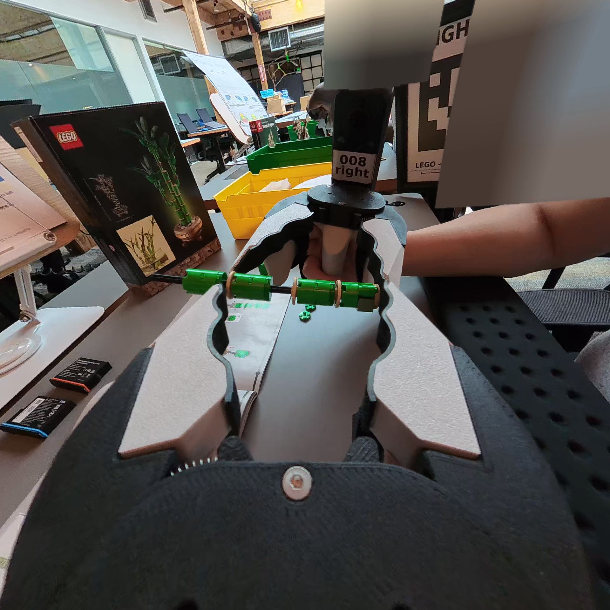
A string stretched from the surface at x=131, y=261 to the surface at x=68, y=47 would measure six thousand one hundred seventy-nine millimetres.
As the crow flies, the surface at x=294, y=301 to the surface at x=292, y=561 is one hundred twenty millimetres.
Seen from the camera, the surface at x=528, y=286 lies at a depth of one thousand three hundred thirteen millimetres.
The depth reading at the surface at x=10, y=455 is two hundred fifty-five millimetres.
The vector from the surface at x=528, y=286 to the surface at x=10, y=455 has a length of one thousand eight hundred three millimetres.
